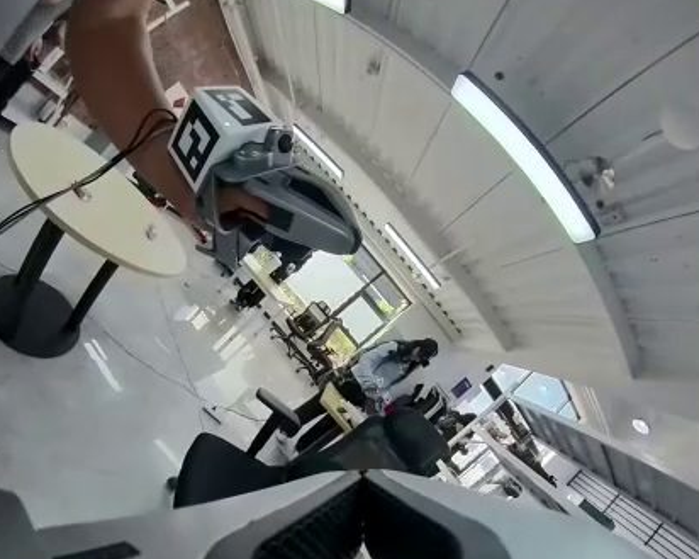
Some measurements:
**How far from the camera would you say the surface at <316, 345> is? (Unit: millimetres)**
It's about 4845 millimetres away.

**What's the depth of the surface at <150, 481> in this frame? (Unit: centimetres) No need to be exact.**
Its depth is about 84 centimetres.

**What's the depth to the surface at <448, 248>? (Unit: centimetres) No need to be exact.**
Approximately 359 centimetres.

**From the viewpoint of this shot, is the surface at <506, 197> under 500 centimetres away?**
yes

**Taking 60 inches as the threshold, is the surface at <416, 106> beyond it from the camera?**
yes

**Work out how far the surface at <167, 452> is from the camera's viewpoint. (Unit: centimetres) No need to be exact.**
Looks like 107 centimetres.

